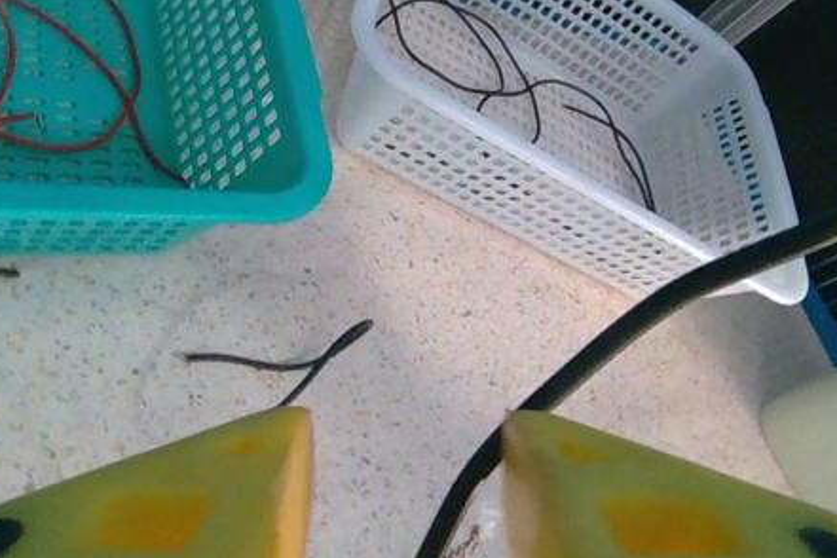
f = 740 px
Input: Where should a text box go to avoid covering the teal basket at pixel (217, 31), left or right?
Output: Right
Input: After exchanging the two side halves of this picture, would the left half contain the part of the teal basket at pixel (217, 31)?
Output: No
